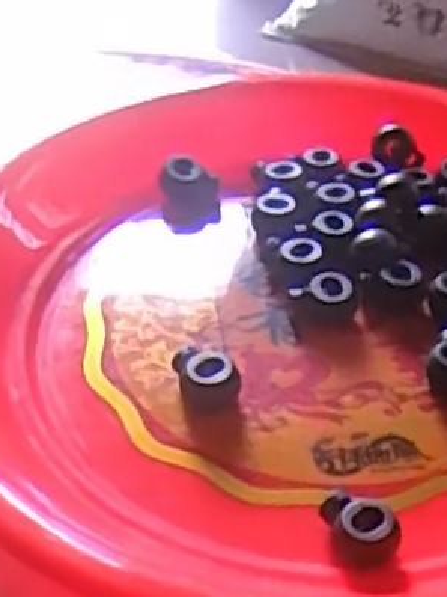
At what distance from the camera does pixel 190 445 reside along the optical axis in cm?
29.4

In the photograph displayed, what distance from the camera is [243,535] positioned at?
0.271 meters

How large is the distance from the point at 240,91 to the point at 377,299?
12.9cm

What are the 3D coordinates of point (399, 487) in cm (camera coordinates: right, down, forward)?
(5.0, 5.4, 28.1)

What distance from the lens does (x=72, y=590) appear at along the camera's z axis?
234mm

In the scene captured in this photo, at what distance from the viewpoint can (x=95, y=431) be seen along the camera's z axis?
301 millimetres

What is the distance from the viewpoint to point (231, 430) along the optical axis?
294 mm

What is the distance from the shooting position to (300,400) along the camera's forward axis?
307 millimetres

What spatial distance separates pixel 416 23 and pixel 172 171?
113.9 centimetres

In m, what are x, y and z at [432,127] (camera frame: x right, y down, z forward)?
(0.082, -0.067, 0.392)

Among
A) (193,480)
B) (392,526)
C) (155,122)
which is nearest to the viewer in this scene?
(392,526)

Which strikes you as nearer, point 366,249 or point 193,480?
point 193,480

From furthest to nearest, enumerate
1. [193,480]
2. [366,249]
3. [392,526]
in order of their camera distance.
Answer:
[366,249], [193,480], [392,526]

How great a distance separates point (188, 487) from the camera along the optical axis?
283mm

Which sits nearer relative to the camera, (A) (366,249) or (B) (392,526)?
(B) (392,526)

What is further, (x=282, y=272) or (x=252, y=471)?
(x=282, y=272)

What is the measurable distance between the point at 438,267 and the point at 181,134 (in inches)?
5.70

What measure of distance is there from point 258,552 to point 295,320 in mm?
89

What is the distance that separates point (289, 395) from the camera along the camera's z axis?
308 mm

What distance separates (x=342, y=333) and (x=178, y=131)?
0.149m

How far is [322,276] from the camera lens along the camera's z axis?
33.1 cm

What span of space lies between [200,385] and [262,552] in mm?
55

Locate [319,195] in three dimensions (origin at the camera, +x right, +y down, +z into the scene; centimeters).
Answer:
(3.6, -3.8, 37.4)
